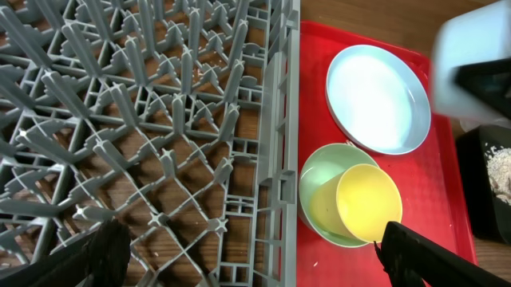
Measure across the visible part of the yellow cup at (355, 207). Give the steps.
True size ≈ 8.4 cm
Edges: (331, 232), (388, 175)
Apparent size = √((388 − 331)² + (232 − 175)²) = 81 px
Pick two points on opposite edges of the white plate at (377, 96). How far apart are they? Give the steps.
True size ≈ 18.2 cm
Edges: (334, 58), (420, 143)
Apparent size = √((420 − 334)² + (143 − 58)²) = 121 px
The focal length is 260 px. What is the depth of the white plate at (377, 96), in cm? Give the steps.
Depth = focal length × true size ÷ apparent size = 260 × 18.2 ÷ 121 = 39.1 cm
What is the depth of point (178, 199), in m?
0.290
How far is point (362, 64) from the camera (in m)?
0.423
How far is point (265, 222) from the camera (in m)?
0.288
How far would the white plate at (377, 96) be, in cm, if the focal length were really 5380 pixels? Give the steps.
Depth = focal length × true size ÷ apparent size = 5380 × 18.2 ÷ 121 = 809.2 cm
